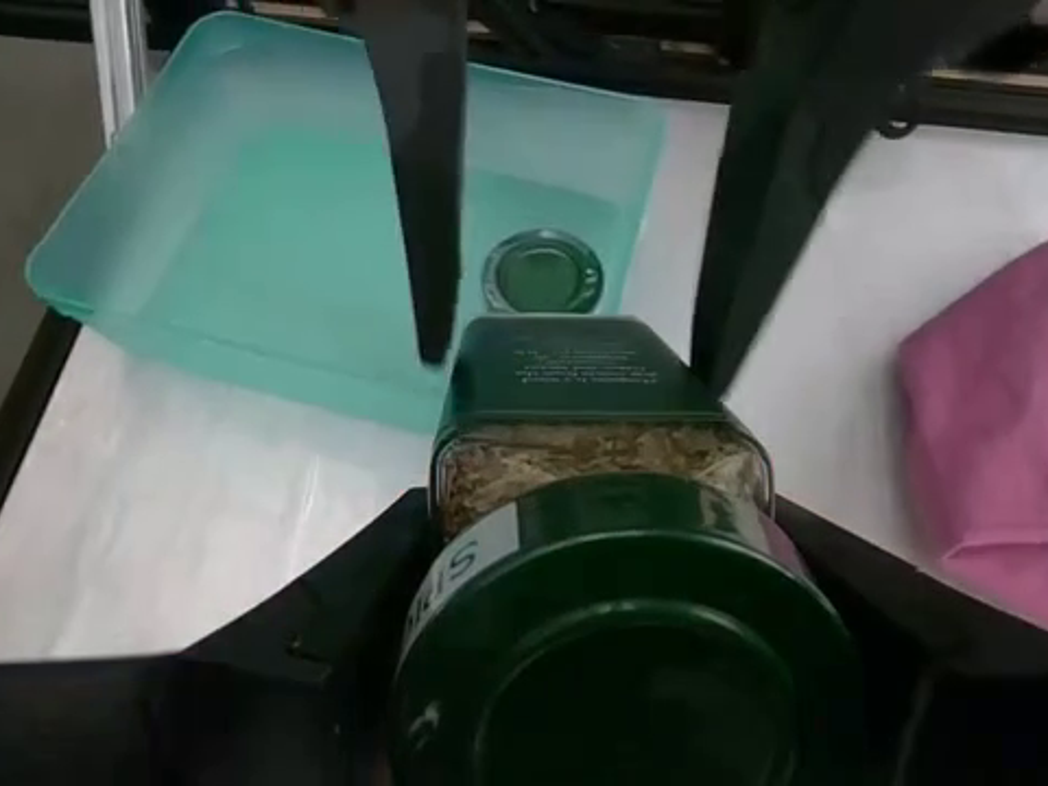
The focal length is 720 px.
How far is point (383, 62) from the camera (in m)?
0.112
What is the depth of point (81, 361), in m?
0.365
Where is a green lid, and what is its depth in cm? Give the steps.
Location: (544, 280)
Endpoints: (485, 271), (601, 271)
Size in pixels = 601 - 485 = 116 px
Real size ≈ 4.2 cm
Distance = focal length × real size / size in pixels = 720 × 4.2 / 116 = 26.1 cm
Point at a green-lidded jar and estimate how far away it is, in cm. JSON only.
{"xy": [627, 647], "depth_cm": 6.2}
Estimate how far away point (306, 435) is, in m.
0.350
